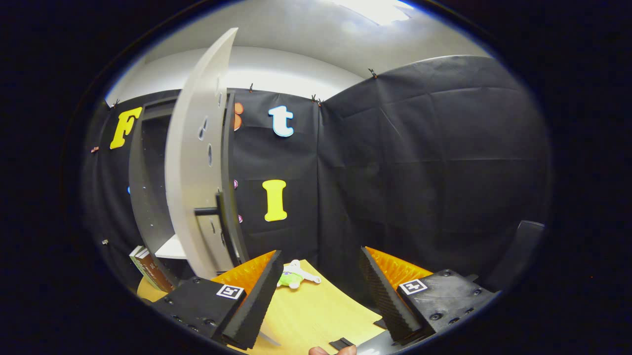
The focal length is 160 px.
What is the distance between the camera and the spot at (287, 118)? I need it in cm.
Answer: Approximately 104.0 centimeters.
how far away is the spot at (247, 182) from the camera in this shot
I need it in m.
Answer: Roughly 0.914 meters.
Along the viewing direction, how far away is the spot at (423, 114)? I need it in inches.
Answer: 23.8 inches, roughly.
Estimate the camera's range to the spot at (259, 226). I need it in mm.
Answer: The camera is 938 millimeters from the spot at (259, 226).
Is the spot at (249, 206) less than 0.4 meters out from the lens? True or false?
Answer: False
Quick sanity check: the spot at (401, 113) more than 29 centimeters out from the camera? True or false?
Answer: True
